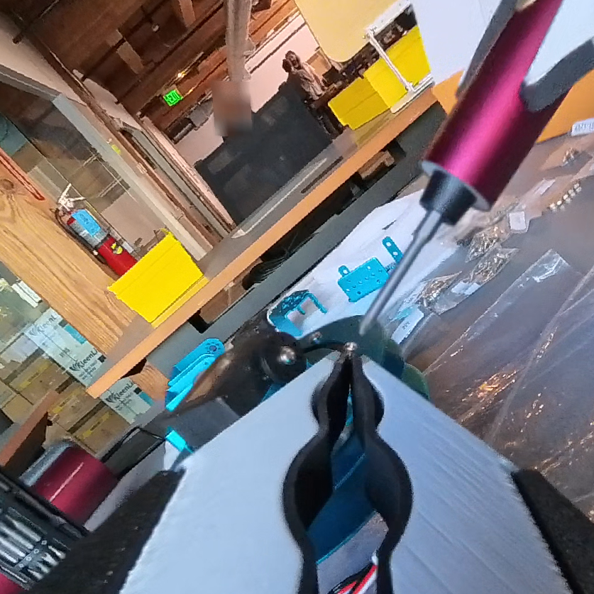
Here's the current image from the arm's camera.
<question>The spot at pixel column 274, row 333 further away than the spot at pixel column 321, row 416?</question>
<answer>Yes.</answer>
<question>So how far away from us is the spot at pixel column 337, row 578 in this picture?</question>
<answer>22.1 centimetres.</answer>
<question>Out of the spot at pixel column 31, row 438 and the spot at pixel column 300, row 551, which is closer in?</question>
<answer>The spot at pixel column 300, row 551.</answer>
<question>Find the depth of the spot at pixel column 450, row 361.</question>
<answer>31.3 centimetres.</answer>
